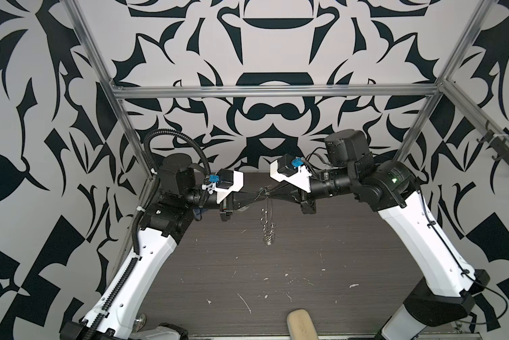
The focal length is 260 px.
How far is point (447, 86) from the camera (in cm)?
88.7
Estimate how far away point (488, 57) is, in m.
0.775
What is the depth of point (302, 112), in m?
1.045
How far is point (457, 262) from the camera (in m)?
0.421
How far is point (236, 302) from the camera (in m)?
0.853
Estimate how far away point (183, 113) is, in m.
1.028
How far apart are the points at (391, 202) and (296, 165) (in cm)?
16.9
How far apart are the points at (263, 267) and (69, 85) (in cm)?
83.7
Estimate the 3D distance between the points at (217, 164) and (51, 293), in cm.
77.5
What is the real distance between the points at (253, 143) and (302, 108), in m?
0.261
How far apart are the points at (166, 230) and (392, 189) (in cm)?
40.2
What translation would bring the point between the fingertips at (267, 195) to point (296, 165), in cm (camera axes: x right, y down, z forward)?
4.8, -5.4, -12.0
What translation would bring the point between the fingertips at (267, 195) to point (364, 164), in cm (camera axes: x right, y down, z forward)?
17.0, -5.5, -12.4
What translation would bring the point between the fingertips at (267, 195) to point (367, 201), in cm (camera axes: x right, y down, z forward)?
16.7, 1.2, -14.5
